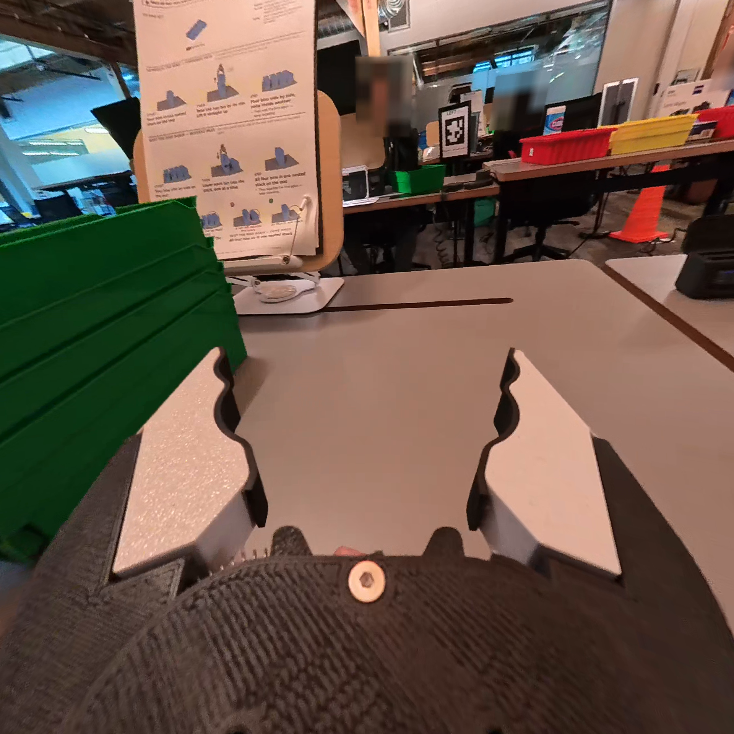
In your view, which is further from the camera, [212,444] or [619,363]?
[619,363]

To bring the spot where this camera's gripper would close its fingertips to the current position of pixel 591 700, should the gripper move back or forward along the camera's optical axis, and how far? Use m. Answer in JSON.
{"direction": "back", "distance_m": 0.114}

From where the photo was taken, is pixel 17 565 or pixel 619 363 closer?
pixel 17 565

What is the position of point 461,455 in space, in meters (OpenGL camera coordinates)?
(0.077, -0.072, -0.251)

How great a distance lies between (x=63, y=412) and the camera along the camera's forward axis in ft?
0.682

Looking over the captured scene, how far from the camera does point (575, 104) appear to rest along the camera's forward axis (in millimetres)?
1870

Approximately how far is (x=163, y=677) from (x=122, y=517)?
0.034 meters

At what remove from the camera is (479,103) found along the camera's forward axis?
332.8 cm

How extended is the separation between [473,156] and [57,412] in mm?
3349

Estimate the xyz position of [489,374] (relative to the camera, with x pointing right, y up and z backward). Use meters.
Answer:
(0.131, -0.008, -0.331)

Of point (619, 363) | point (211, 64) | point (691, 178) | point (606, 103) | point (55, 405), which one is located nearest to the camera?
point (55, 405)

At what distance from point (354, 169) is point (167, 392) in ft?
5.339

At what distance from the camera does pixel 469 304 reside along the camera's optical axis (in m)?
0.475

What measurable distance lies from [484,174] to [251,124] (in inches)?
56.81

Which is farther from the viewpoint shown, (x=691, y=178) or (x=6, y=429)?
(x=691, y=178)

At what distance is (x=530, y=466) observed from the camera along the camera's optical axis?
0.242ft

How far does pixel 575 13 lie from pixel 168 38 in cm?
770.9

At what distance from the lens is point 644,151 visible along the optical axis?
131.5 centimetres

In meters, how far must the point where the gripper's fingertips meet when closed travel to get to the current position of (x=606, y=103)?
3.553

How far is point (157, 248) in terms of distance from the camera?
0.283m

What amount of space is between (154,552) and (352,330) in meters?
0.410

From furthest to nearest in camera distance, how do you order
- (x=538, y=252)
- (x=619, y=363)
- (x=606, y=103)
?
(x=606, y=103)
(x=538, y=252)
(x=619, y=363)

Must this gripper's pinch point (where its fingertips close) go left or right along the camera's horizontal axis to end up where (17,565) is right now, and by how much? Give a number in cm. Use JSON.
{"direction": "left", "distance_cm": 25.4}

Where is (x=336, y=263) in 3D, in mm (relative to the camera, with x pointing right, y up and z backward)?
(-281, 969, -2886)

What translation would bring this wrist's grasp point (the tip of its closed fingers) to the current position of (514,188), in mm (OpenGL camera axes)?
(708, 842, -1327)

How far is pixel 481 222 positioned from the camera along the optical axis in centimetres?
362.5

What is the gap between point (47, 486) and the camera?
0.202 metres
